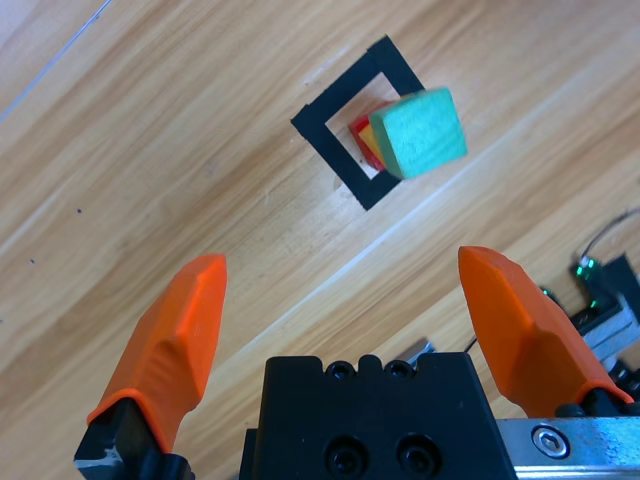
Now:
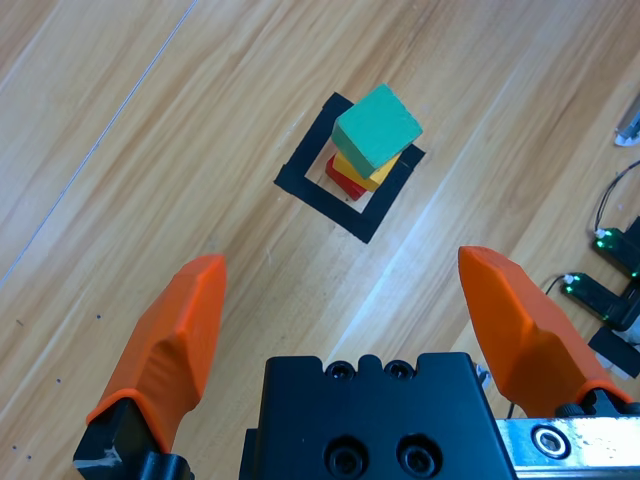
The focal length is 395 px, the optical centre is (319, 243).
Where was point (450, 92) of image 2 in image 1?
[509, 74]
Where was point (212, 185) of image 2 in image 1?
[223, 105]
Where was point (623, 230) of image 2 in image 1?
[604, 263]
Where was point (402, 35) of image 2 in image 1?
out of view
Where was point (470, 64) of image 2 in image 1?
[543, 47]
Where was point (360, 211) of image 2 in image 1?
[370, 177]
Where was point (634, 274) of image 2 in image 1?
[593, 302]
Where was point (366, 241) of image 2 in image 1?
[366, 208]
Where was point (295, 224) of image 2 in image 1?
[301, 171]
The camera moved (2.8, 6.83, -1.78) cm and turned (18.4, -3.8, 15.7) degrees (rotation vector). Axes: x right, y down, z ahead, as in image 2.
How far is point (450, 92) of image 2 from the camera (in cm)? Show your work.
In image 1: (509, 74)
Lens distortion: small
Without the rotation = (509, 74) rotated by (-18.4, 3.8, -15.7) degrees = (488, 162)
Disparity in y = 162 - 92 = 70 px
Pixels from centre = 162 - 243 = -81 px
Depth = (focal length * move down - pixels from centre * move ahead) / disparity = (395 * 6.83 - (-81) * (-1.78)) / 70 = (2697.85 - 144.18) / 70 = 2553.67 / 70 = 36.5 cm
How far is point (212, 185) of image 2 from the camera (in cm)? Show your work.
In image 1: (223, 105)
Lens distortion: small
Without the rotation = (223, 105) rotated by (-18.4, 3.8, -15.7) degrees = (239, 262)
Disparity in y = 262 - 185 = 77 px
Pixels from centre = 262 - 243 = 19 px
Depth = (focal length * move down - pixels from centre * move ahead) / disparity = (395 * 6.83 - 19 * (-1.78)) / 77 = (2697.85 - (-33.82)) / 77 = 2731.67 / 77 = 35.5 cm
